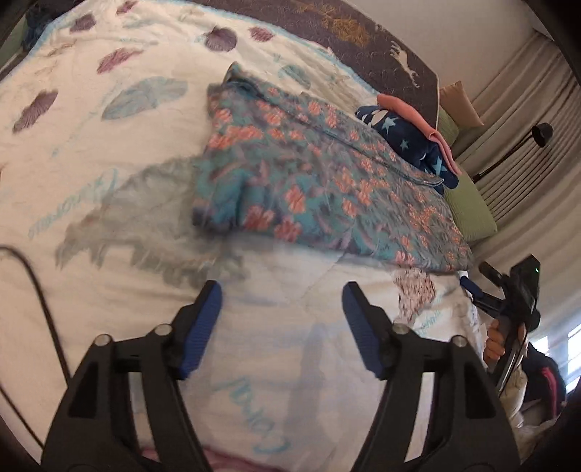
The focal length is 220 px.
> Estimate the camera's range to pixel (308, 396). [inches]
3.7 inches
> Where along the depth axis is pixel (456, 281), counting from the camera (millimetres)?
265 millimetres
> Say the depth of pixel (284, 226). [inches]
5.4 inches
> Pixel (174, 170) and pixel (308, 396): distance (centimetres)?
16.5 centimetres
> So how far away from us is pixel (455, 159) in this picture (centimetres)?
117.7 centimetres
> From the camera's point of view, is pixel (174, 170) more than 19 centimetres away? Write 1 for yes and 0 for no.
0
